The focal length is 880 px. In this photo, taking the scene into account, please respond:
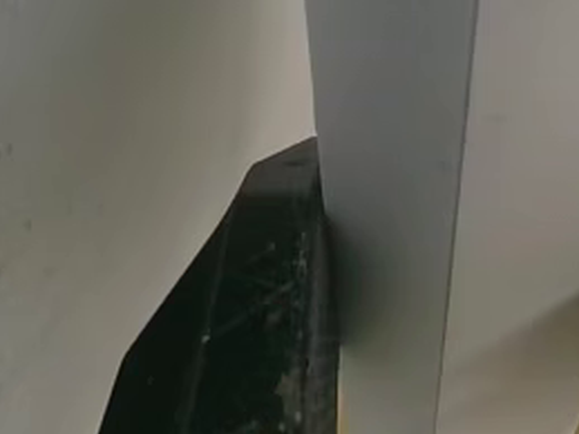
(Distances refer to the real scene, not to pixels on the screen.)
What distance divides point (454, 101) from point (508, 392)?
0.04 metres

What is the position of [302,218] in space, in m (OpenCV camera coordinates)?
(0.001, 0.000, 0.075)

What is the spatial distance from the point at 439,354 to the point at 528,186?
2.4 centimetres

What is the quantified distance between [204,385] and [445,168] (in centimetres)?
2.3

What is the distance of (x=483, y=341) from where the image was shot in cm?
8.1

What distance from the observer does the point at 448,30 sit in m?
0.06

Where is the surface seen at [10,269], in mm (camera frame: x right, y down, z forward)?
(-31, 5, 103)

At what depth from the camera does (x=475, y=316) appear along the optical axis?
0.256 ft

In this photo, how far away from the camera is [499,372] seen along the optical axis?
0.280ft

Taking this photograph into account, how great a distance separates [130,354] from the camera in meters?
0.07

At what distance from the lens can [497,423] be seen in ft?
0.31

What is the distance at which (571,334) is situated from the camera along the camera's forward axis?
8.1cm

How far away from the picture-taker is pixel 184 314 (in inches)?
2.73

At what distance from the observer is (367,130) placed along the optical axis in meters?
0.07

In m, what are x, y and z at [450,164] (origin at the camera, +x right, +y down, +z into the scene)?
(0.012, -0.004, 0.065)
